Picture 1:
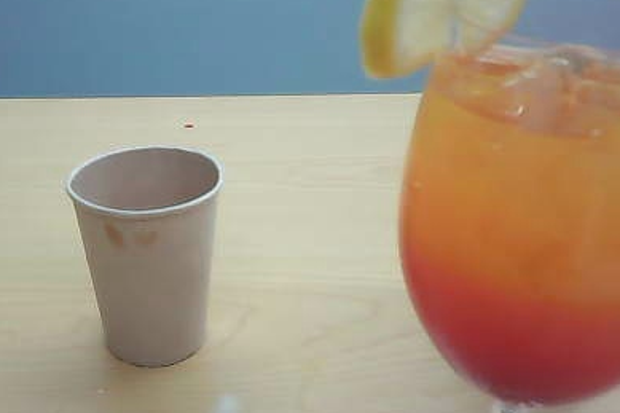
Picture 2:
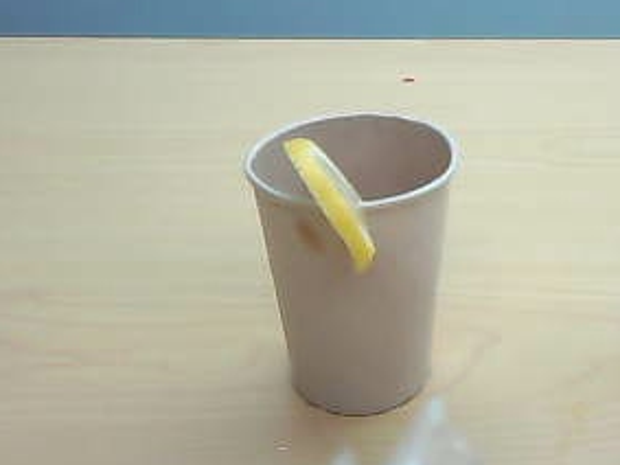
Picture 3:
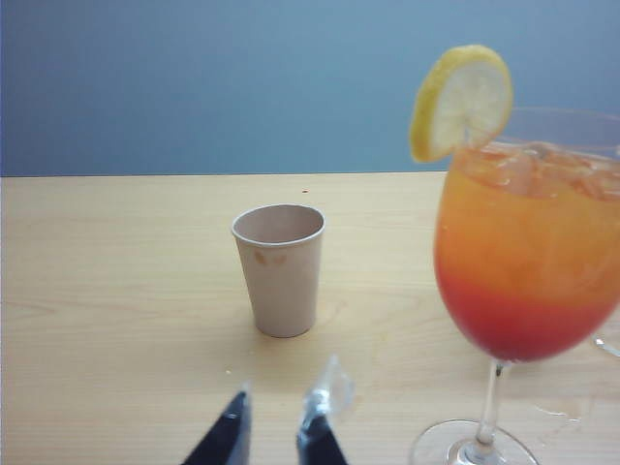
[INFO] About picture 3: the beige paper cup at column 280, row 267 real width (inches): 2.3
